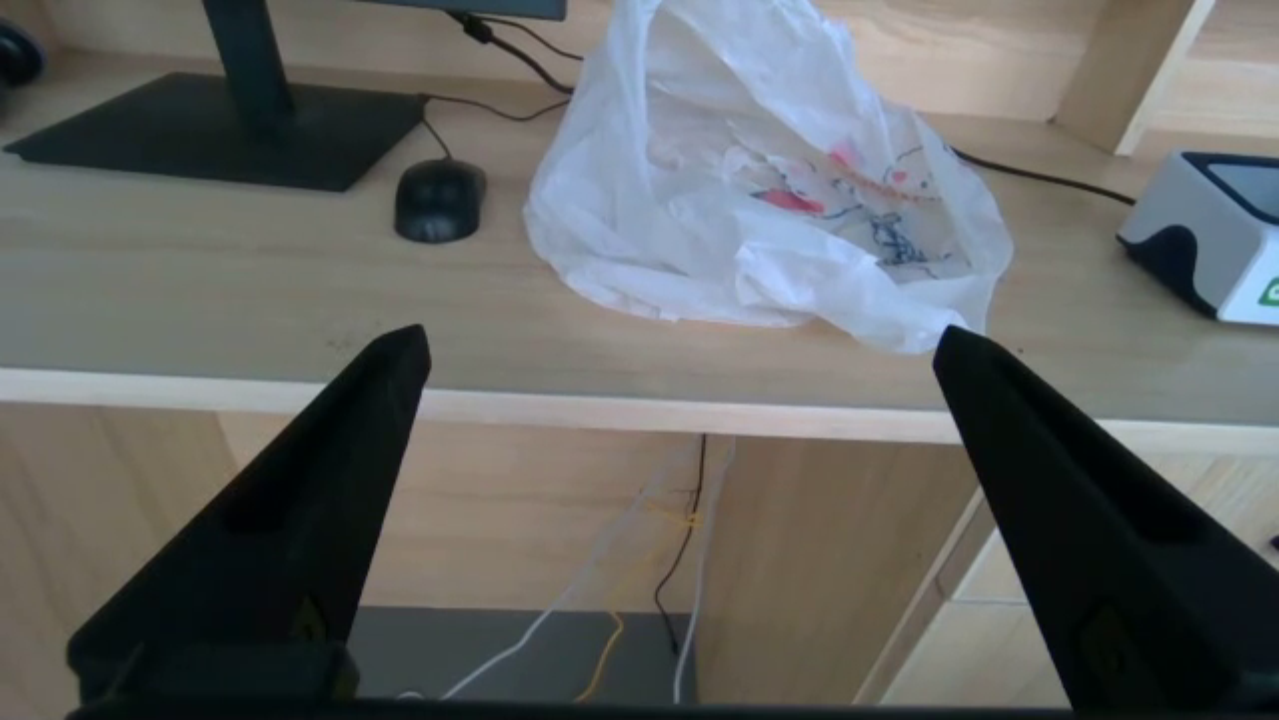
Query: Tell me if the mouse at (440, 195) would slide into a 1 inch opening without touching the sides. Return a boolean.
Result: false
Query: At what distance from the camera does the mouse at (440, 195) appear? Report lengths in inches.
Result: 15.4 inches
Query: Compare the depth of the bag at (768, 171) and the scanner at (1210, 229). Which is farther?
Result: the bag
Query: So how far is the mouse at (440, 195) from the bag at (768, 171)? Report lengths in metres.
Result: 0.251 metres
